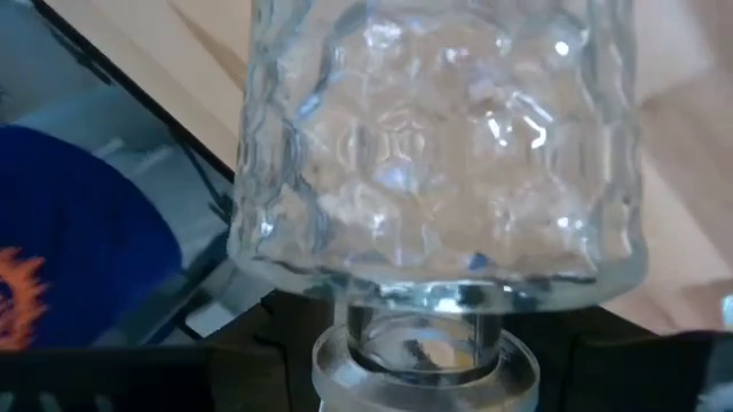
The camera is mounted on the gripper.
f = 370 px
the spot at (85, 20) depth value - 35cm
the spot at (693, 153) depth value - 20cm
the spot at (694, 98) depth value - 19cm
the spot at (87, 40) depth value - 37cm
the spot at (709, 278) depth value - 25cm
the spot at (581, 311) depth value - 7cm
